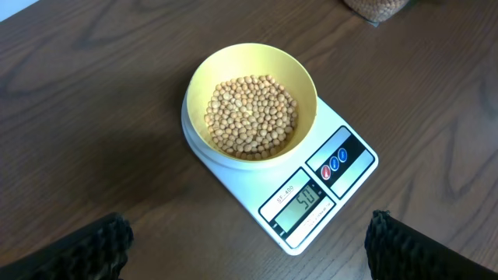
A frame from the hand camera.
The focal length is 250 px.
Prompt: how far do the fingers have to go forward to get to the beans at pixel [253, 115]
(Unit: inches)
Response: about 7.3 in

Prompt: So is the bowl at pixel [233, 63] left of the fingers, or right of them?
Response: left

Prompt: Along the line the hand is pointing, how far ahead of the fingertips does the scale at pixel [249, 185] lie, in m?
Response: about 0.149 m

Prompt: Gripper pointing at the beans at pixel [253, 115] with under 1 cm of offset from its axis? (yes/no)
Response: no

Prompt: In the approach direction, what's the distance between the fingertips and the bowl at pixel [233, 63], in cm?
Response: about 20.5 cm

